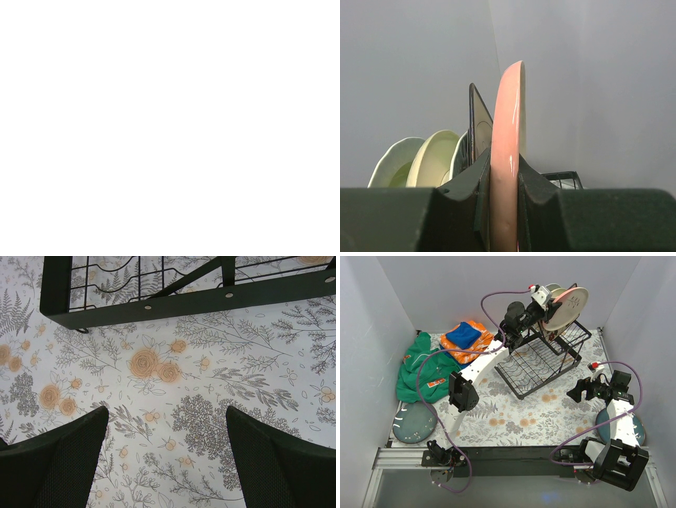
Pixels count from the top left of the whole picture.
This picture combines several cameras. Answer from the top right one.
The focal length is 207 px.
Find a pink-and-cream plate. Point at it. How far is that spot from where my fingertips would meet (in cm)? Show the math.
Where the fingertips would meet: pixel (502, 152), depth ≈ 14.9 cm
Pink-and-cream plate: pixel (509, 110), depth ≈ 11.6 cm
Forward = object depth - fingertip depth = 11.6 - 14.9 = -3.3 cm
Right of the fingertips ≈ 0.5 cm
Down from the fingertips ≈ -2.8 cm
Distance = sqrt(forward^2 + right^2 + down^2) = sqrt((-3.3)^2 + 0.5^2 + (-2.8)^2) = 4.4 cm
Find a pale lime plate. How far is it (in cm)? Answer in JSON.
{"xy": [436, 157], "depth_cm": 22.4}
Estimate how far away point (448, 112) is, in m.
0.488
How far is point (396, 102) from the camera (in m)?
0.380
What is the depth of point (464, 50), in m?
0.497
